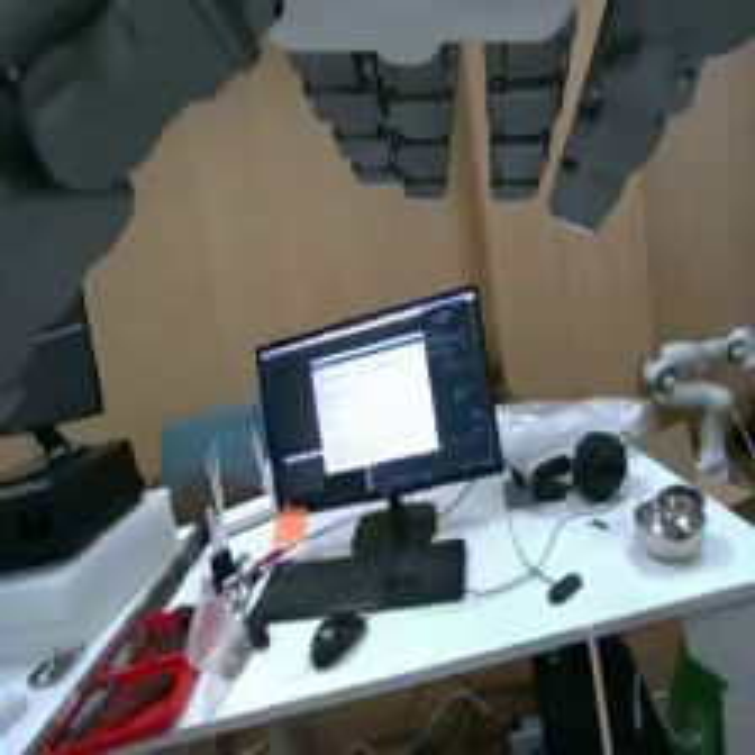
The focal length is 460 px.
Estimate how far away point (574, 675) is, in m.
0.982
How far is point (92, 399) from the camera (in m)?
1.072
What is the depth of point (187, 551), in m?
1.369
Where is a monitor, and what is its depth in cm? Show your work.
Location: (379, 406)
Edges: (269, 436), (492, 404)
Size in pixels = √((492 − 269)² + (436 − 404)²) = 225 px
Actual size ≈ 53.3 cm
Distance = focal length × actual size ÷ size in pixels = 460 × 53.3 ÷ 225 = 109.0 cm
